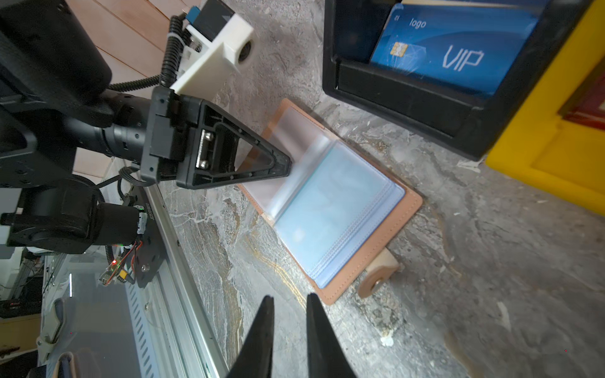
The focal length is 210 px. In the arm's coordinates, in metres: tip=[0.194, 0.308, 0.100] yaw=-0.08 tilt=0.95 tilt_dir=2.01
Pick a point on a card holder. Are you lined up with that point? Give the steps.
Card holder: pixel (339, 208)
Going straight down, the gripper lands at: (349, 286)
Gap right in the image ~ 0.001 m
Gap up in the image ~ 0.055 m
Image right, in the arm's axes = (cos(yaw), sin(yaw)) = (cos(-0.08), sin(-0.08)) = (0.997, -0.080)
Image up, in the arm's axes = (-sin(yaw), cos(yaw)) = (0.080, 0.997)
Move = gap right * image right + gap up * image up = 0.001 * (0.997, -0.080) + 0.055 * (0.080, 0.997) = (0.005, 0.055) m
Goal = tip + move = (0.194, 0.308) + (0.005, 0.055) = (0.199, 0.363) m
Length of the move = sqrt(0.005**2 + 0.055**2) = 0.055 m
Lined up (within 0.02 m)? 0.055 >= 0.02, so no
